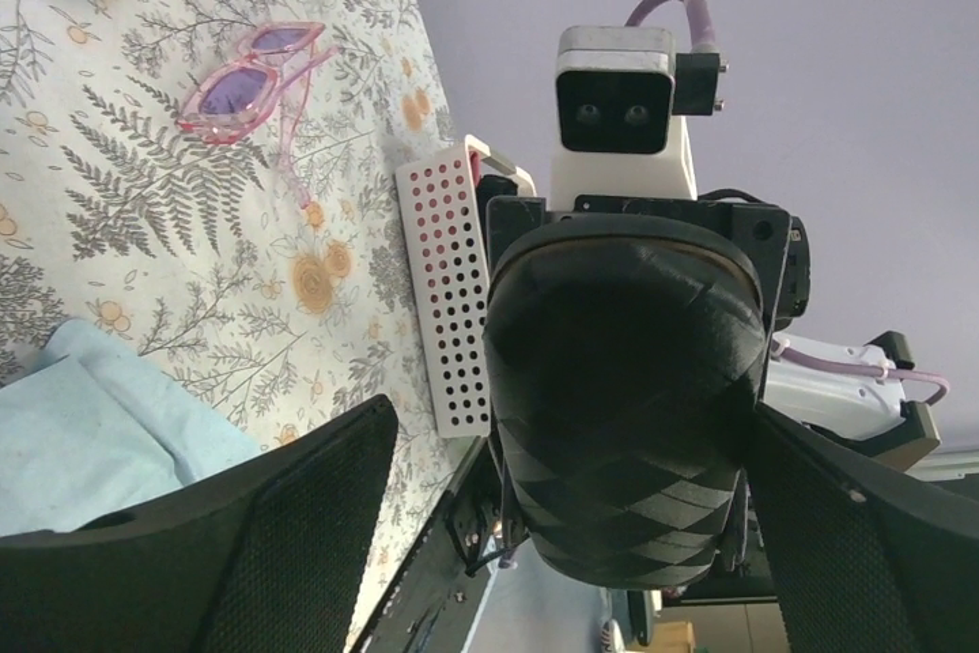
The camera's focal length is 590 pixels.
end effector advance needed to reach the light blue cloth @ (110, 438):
2.1 inches
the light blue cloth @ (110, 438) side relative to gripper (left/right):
Left
